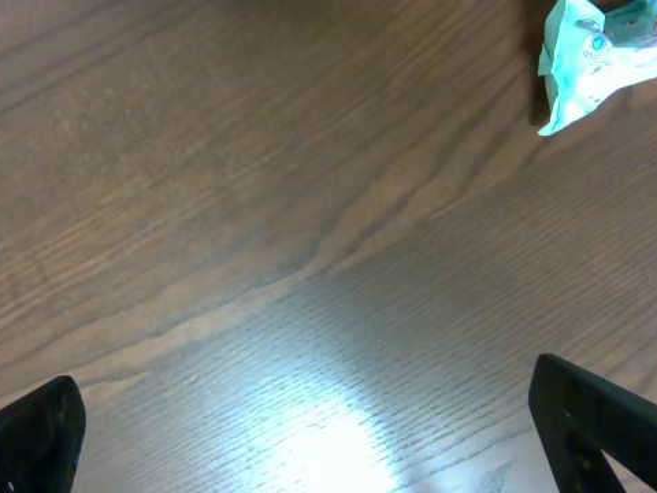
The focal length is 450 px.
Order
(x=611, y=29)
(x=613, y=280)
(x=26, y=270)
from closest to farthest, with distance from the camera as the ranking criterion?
(x=611, y=29) → (x=26, y=270) → (x=613, y=280)

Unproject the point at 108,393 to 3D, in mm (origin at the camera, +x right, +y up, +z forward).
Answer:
(-153, -103, 298)

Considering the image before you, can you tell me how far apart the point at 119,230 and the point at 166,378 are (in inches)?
4.19

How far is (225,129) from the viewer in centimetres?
28.3

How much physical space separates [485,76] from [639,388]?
240mm

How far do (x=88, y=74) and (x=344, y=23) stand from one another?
167 mm

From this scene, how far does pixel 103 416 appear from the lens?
29.9 cm

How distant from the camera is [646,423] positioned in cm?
6.9

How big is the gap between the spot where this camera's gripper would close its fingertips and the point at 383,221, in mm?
214

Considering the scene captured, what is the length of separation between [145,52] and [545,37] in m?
0.244

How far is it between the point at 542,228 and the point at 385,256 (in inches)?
4.18

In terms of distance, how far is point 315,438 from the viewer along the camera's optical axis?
312mm

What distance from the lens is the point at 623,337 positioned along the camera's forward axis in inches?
12.54

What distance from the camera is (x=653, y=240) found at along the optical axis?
0.312m

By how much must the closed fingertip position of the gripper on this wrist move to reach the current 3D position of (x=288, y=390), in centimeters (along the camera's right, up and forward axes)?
(-2.1, -6.6, 21.2)

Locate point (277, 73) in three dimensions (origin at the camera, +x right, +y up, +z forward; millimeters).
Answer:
(-33, 111, 281)

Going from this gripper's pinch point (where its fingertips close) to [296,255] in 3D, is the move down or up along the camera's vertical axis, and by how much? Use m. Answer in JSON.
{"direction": "up", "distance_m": 0.029}

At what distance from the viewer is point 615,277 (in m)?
0.313

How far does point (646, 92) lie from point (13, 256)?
0.430 meters

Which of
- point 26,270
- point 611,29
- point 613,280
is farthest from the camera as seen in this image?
point 613,280

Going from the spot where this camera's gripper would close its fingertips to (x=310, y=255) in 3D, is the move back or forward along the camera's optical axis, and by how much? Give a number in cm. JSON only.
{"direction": "forward", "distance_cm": 20.2}

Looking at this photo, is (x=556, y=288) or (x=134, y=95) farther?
(x=556, y=288)

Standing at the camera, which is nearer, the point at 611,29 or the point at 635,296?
the point at 611,29

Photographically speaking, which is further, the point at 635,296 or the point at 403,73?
the point at 635,296

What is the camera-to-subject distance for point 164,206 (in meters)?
0.286

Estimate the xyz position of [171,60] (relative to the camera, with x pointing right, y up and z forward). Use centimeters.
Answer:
(-10.0, 11.8, 27.5)

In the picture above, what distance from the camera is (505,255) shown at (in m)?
0.306
